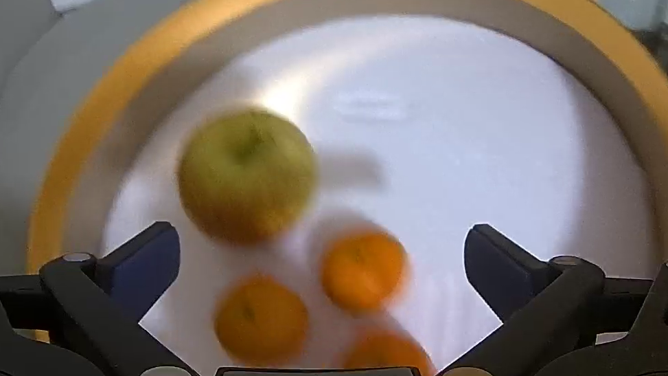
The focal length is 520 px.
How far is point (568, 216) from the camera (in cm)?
25.8
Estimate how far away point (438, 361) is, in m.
0.229
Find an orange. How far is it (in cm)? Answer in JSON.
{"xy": [259, 318], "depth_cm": 22.7}
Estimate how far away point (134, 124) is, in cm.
35.0
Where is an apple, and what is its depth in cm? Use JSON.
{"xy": [248, 172], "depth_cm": 25.4}
